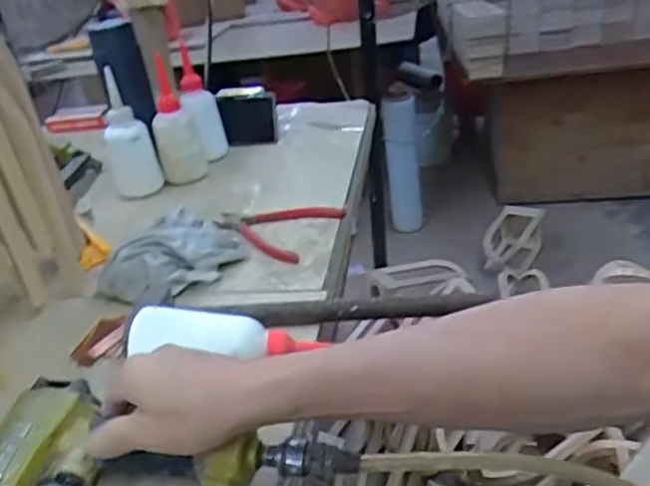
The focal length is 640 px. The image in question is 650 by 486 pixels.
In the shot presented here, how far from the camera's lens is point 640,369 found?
11.77 inches

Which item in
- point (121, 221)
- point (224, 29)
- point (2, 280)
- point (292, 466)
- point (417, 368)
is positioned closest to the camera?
point (417, 368)

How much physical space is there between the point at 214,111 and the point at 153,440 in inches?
26.66

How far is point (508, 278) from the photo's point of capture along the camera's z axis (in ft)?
5.491

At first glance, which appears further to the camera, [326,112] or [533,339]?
[326,112]

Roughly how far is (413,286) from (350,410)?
1.198m

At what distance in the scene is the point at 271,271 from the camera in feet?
2.148

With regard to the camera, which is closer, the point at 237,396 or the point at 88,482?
the point at 237,396

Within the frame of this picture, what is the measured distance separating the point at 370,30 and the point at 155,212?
94.6cm

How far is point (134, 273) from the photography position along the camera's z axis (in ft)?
2.055

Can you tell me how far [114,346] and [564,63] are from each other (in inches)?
67.18

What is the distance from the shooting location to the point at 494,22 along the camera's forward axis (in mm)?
1988

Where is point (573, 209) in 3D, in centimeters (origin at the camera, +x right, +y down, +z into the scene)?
(77.9, -10.5, 200.6)

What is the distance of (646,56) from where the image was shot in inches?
73.60

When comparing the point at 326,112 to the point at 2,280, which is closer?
the point at 2,280

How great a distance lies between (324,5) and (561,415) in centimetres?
241.9

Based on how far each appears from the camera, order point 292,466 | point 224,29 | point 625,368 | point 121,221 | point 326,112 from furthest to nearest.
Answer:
point 224,29, point 326,112, point 121,221, point 292,466, point 625,368

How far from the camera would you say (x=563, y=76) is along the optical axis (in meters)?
1.883

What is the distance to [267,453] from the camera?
0.400 m

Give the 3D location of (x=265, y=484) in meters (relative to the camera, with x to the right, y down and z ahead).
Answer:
(-0.037, 0.151, 0.401)

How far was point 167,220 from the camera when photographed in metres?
0.689

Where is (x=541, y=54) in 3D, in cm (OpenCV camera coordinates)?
(67.2, -58.6, 198.8)

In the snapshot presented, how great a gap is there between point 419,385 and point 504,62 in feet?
5.967
